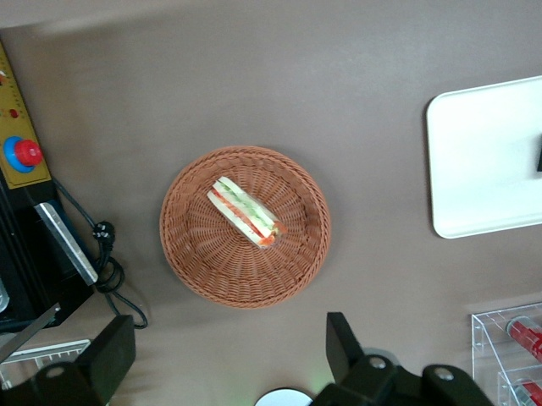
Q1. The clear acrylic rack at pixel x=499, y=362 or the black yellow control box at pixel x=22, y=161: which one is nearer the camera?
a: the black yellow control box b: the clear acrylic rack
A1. a

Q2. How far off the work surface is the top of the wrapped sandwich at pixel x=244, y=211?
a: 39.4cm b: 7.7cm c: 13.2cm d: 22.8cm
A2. c

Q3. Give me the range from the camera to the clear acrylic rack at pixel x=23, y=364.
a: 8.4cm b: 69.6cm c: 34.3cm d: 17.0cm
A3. b

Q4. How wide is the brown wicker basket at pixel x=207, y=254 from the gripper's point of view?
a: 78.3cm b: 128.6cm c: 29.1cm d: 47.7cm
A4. c

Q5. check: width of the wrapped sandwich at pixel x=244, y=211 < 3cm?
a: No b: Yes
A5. a

